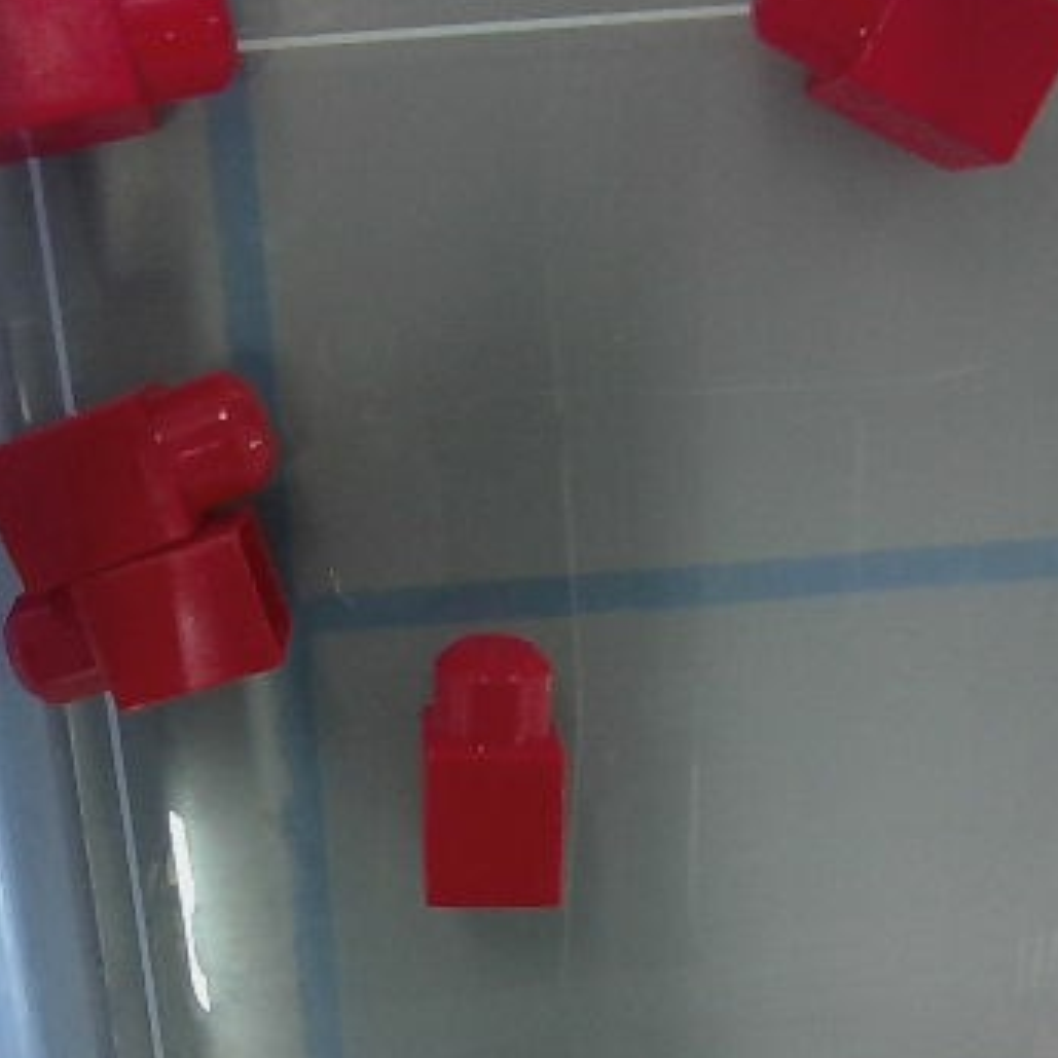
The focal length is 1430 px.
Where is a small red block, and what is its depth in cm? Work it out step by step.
Location: (491, 738)
Edges: (495, 636), (495, 905)
Size in pixels = 905 − 636 = 269 px
True size ≈ 6.2 cm
Depth = focal length × true size ÷ size in pixels = 1430 × 6.2 ÷ 269 = 33.0 cm
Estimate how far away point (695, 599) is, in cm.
35.4
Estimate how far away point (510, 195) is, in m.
0.327
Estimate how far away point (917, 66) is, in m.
0.291
